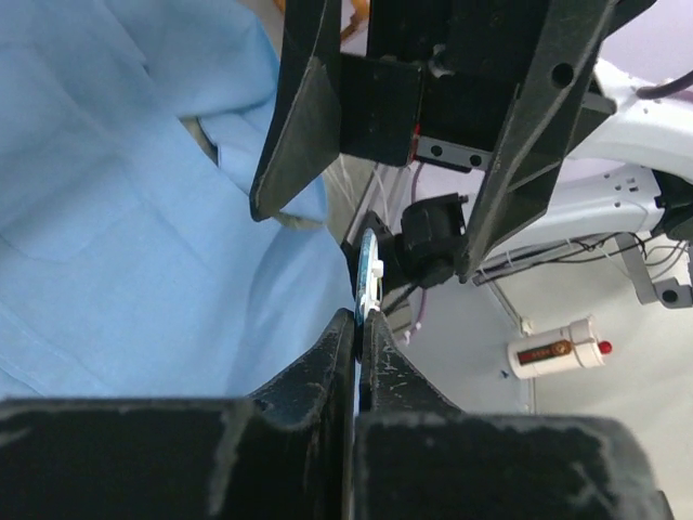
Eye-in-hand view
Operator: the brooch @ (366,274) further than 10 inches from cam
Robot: nope
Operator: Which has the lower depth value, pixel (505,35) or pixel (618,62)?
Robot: pixel (505,35)
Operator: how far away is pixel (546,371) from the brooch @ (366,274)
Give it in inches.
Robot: 31.4 inches
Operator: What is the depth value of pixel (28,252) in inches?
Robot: 11.9 inches
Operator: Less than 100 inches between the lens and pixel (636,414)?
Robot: yep
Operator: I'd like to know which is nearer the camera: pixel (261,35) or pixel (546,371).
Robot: pixel (261,35)
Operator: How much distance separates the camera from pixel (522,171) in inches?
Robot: 7.1 inches
